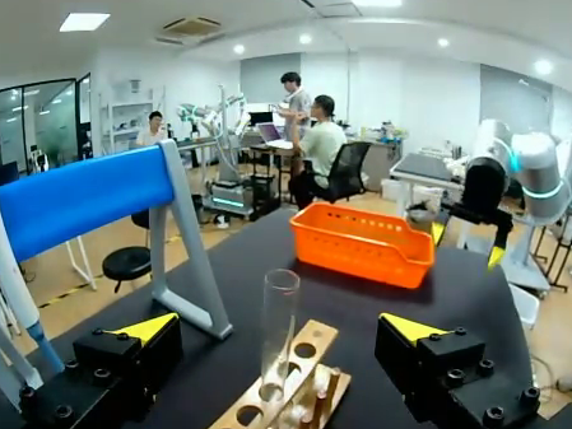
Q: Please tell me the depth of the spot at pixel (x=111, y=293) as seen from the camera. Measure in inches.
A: About 59.9in.
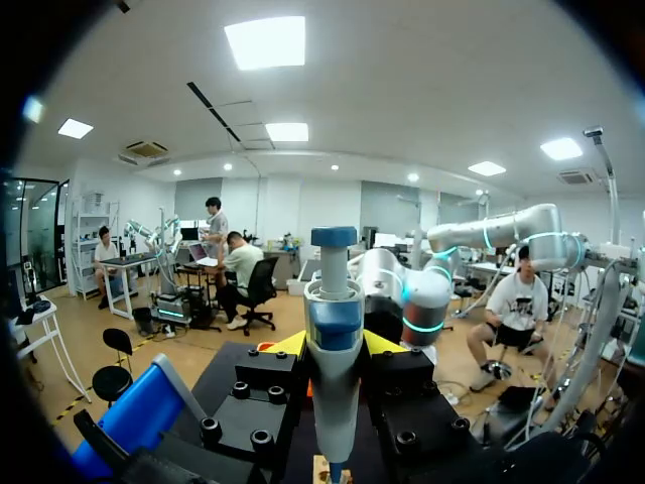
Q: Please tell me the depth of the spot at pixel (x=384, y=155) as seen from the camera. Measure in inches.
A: About 144.6in.
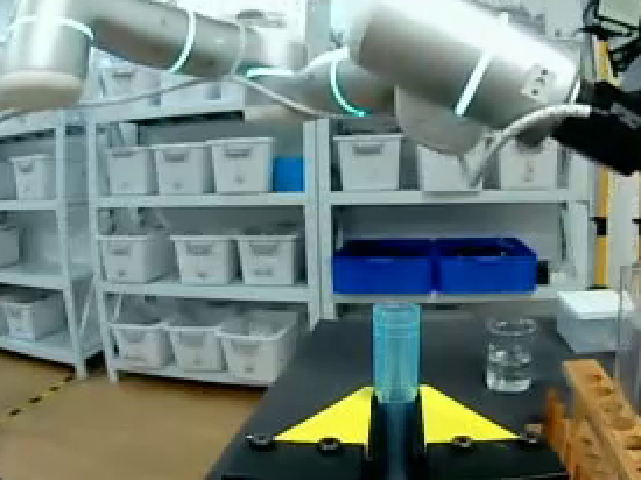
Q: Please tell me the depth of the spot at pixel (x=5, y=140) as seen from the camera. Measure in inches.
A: About 115.7in.
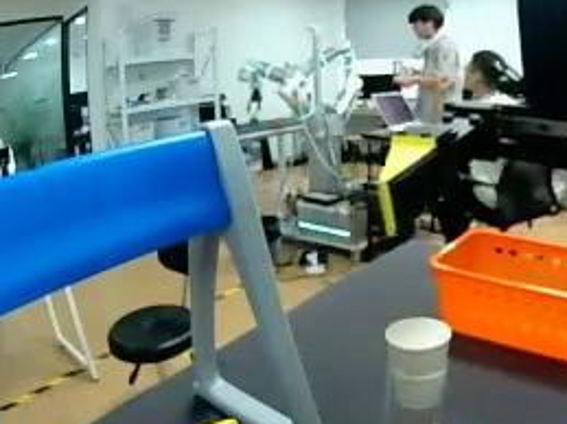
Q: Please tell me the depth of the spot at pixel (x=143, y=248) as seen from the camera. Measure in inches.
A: About 11.1in.
